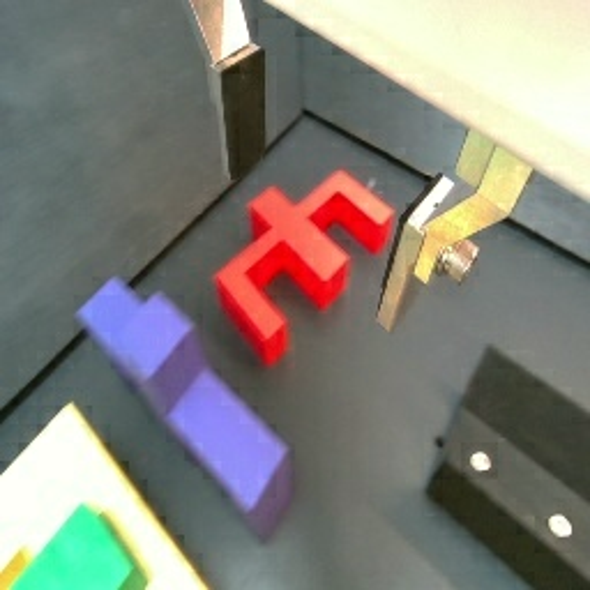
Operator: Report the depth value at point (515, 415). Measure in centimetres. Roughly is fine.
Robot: It's roughly 25 centimetres from the lens.
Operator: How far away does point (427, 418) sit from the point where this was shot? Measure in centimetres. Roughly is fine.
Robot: Roughly 27 centimetres from the viewpoint.
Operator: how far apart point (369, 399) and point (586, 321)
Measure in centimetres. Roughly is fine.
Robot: 20 centimetres
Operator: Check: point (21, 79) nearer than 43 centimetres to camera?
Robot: yes
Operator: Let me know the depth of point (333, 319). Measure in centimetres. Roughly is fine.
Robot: It's 32 centimetres away.
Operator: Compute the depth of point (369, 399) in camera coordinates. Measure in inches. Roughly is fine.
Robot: Estimated at 11 inches.
